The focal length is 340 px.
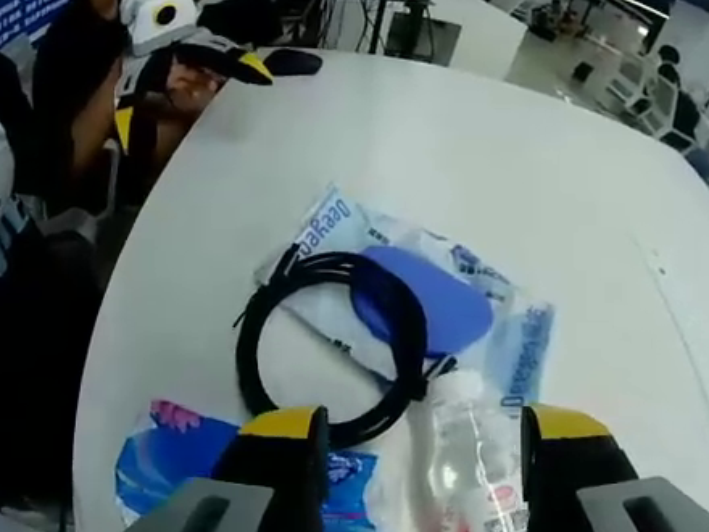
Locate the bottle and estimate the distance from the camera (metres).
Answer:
(482,510), 0.124 metres

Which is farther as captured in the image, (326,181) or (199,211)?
(326,181)

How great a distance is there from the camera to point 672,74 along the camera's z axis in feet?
5.357

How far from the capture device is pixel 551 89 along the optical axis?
8.972 ft

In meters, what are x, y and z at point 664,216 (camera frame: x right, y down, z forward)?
(0.507, -0.081, 0.391)

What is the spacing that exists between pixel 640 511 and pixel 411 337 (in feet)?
0.584

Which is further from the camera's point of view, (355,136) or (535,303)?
(355,136)

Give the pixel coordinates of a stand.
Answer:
[377,24]

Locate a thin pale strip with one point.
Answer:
(685,332)

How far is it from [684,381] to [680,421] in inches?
2.02

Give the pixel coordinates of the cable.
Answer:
[332,350]

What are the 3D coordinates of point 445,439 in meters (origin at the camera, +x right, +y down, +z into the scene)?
(0.047, 0.098, 0.169)

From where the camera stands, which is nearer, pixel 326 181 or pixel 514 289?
pixel 514 289

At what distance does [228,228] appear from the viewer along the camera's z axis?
0.284m

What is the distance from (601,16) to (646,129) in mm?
2866

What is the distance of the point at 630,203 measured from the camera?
0.392m

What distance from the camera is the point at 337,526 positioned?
0.120 m

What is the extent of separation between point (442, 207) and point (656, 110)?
3.130m

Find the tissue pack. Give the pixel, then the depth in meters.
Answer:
(168, 468), 0.132 meters

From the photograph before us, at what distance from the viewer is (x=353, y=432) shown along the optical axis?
0.178 meters

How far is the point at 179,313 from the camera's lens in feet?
0.758

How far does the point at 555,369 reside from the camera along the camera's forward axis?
22.7 cm
